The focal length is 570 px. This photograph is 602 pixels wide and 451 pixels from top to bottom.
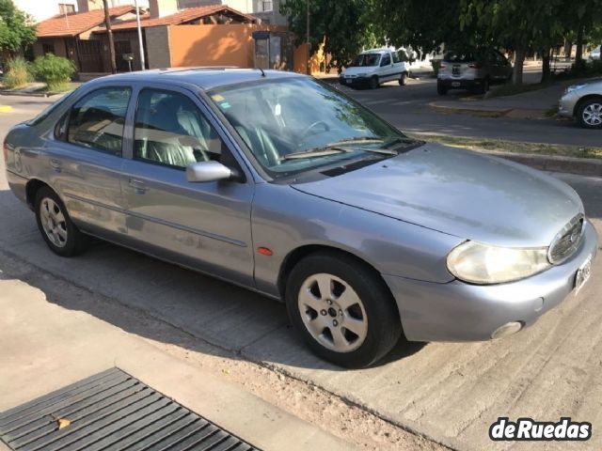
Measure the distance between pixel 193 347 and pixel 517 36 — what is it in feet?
50.8

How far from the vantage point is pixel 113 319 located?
3.99 meters

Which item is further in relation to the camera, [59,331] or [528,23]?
[528,23]

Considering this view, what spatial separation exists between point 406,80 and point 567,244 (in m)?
29.4

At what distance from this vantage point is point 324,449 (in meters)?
2.56

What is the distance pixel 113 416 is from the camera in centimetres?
286

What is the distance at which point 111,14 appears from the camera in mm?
38406

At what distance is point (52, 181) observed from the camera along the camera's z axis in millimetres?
4852

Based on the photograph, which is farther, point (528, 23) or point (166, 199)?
point (528, 23)

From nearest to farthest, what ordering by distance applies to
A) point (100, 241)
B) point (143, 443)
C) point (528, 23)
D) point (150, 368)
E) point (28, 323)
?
point (143, 443) → point (150, 368) → point (28, 323) → point (100, 241) → point (528, 23)

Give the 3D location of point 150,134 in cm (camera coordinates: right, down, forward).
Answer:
(-109, -65, 411)

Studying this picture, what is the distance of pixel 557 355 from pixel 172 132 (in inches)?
112

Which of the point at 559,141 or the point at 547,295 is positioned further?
the point at 559,141

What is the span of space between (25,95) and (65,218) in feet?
84.4

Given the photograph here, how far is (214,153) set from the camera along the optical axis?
12.0 feet

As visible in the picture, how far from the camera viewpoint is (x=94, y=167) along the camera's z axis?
438cm

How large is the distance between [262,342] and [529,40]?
53.7 ft

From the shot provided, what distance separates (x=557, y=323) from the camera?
3.65m

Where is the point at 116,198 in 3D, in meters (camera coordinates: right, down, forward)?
(-1.39, -0.20, 4.27)

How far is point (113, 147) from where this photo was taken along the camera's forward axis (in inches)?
171

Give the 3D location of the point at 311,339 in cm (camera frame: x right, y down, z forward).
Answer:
(6, 67, 334)

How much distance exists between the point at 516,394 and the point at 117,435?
2018 millimetres

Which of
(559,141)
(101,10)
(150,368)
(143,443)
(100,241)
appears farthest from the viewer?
(101,10)
